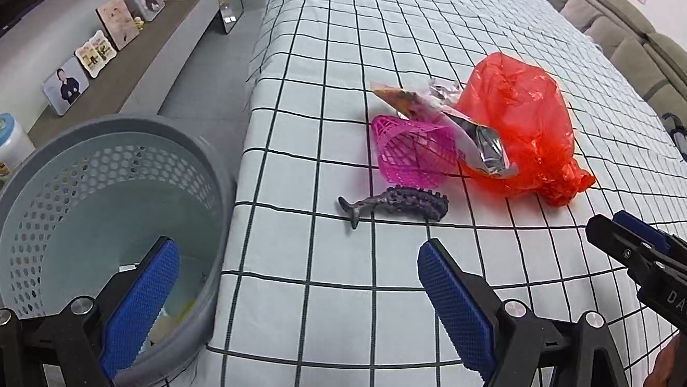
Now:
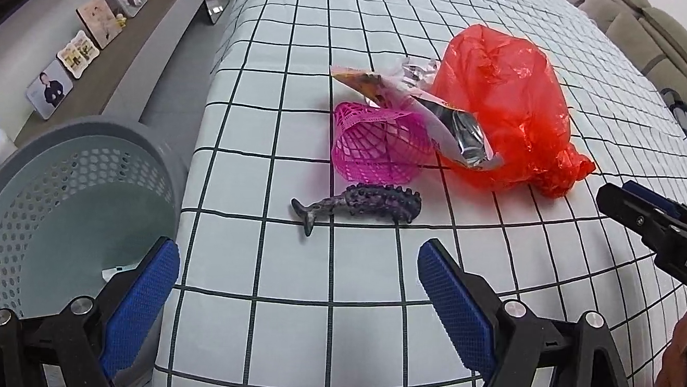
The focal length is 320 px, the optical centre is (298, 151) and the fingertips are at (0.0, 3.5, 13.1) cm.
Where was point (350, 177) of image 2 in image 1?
[390, 180]
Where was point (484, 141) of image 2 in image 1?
[502, 153]
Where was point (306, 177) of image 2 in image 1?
[348, 179]
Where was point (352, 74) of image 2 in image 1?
[390, 90]
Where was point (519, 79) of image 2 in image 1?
[533, 101]
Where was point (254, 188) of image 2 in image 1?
[304, 186]
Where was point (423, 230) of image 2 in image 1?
[449, 228]
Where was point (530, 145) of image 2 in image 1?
[540, 158]
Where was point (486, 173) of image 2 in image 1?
[502, 181]
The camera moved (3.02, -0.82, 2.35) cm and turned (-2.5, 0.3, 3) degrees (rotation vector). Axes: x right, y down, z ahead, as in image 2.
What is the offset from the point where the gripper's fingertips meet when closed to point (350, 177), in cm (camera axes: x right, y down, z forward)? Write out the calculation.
In image 1: (390, 180)
Lens distortion: small
With the camera's turn undone = (390, 180) rotated by (2.5, -0.3, -3) degrees = (389, 161)
Shift in x = 389 - 350 = 39 px
Pixels from centre = 389 - 298 = 91 px
Depth = (focal length * move right - pixels from centre * move ahead) / shift = (320 * 3.02 - 91 * 2.35) / 39 = (966.4 - 213.85) / 39 = 752.55 / 39 = 19.3 cm
Right of the camera = (x - centre x) * depth / focal length = (350 - 298) * 19.3 / 320 = 3.1 cm
Down from the camera = (y - centre y) * depth / focal length = (177 - 151) * 19.3 / 320 = 1.6 cm
From the fingertips = (right, down, depth) - fingertips = (3.1, 1.6, 19.3) - (0.0, 3.5, 13.1) = (3.1, -1.9, 6.2) cm
Between the fingers? no
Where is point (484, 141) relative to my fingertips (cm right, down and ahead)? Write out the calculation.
In image 1: (502, 153)
Lens distortion: too large to triangulate
Depth ~ 15.4 cm
Right of the camera ~ 10.2 cm
Down from the camera ~ -0.6 cm
From the fingertips = (right, down, depth) - fingertips = (10.2, -0.6, 15.4) - (0.0, 3.5, 13.1) = (10.2, -4.1, 2.3) cm
Between the fingers? no
